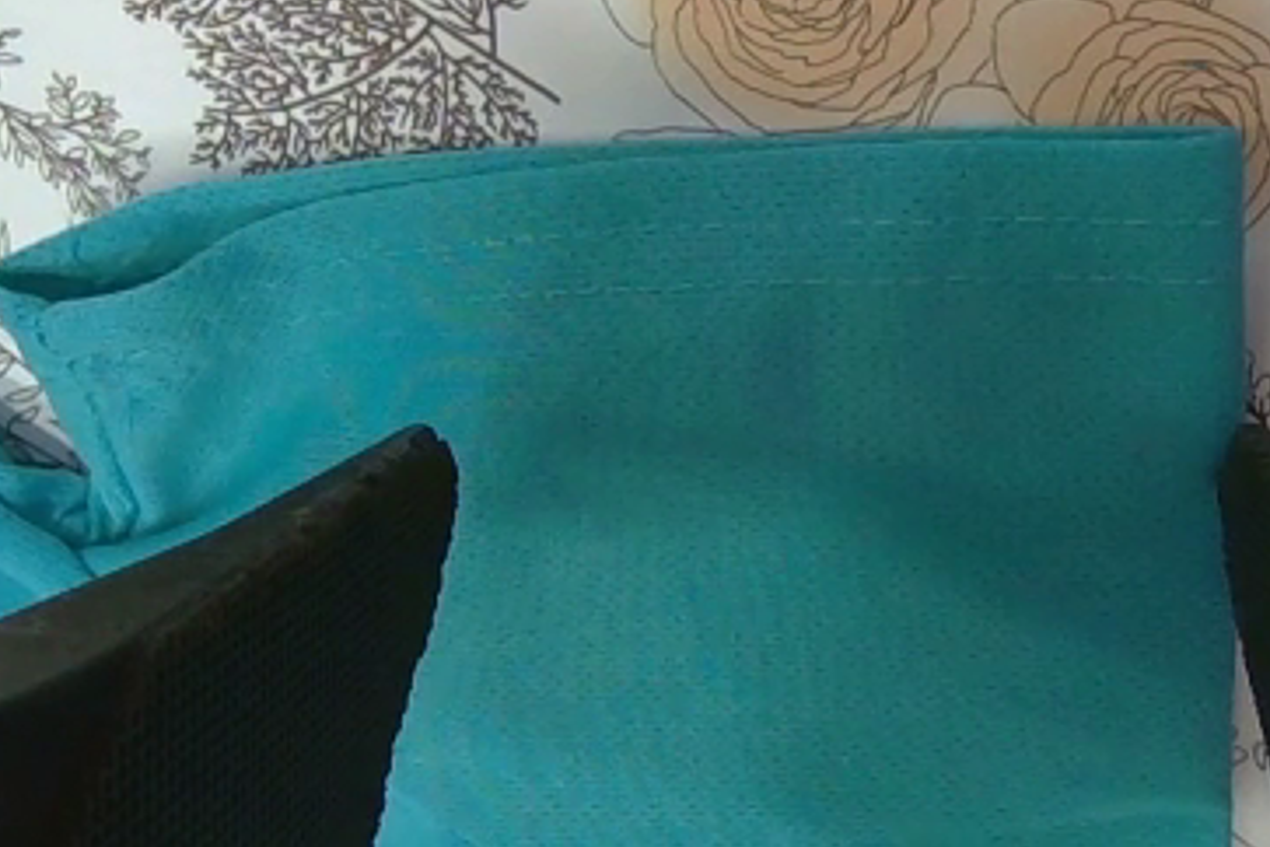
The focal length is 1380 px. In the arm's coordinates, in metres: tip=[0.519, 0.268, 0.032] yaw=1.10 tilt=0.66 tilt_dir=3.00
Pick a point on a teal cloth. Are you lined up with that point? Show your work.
Teal cloth: at (816, 764)
Going straight down, the gripper lands at: (854, 425)
Offset right in the image ≈ -0.005 m
Offset up in the image ≈ -0.045 m
Image right, in the arm's axes = (cos(yaw), sin(yaw)) = (cos(1.10), sin(1.10)) = (0.454, 0.891)
Image up, in the arm's axes = (-sin(yaw), cos(yaw)) = (-0.891, 0.454)
Move = offset right × image right + offset up × image up = -0.005 × (0.454, 0.891) + (-0.045) × (-0.891, 0.454) = (0.038, -0.025) m
New position = tip + move = (0.519, 0.268) + (0.038, -0.025) = (0.557, 0.243) m
Distance to move = √(0.038² + (-0.025)²) = 0.045 m
Lined up (within 0.02 m)? 0.045 ≥ 0.02, so no
